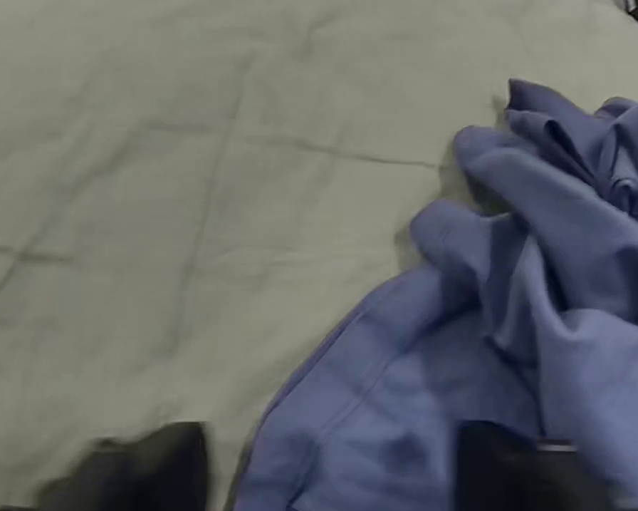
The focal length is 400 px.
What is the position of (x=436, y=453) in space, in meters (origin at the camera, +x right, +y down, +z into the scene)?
(0.035, 0.060, 0.110)

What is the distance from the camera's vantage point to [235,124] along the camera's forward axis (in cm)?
18.5

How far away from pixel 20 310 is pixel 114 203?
5.9 centimetres

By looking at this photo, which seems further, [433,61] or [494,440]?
[433,61]

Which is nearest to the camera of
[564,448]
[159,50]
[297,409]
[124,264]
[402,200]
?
[564,448]

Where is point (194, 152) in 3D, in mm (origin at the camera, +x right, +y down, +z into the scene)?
(-57, -46, 173)

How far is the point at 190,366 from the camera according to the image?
0.127m

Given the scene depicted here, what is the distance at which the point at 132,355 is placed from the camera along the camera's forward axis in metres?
0.126

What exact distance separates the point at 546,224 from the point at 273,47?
0.187 m

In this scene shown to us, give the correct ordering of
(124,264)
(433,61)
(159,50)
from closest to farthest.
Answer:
(124,264)
(159,50)
(433,61)

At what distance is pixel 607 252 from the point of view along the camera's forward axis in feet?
0.329

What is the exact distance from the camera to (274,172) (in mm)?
172

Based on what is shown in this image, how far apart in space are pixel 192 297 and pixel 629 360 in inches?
5.63

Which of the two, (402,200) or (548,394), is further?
(402,200)

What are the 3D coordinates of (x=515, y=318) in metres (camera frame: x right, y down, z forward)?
(0.060, 0.020, 0.114)

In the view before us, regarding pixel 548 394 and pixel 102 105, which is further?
pixel 102 105

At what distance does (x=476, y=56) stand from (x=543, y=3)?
227mm

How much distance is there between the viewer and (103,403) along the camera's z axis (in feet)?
0.381

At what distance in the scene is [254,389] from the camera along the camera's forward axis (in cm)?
12.6

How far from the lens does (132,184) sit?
0.528 feet

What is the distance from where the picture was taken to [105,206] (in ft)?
0.504

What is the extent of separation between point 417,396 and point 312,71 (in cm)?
17.9

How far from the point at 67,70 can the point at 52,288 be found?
0.488 ft
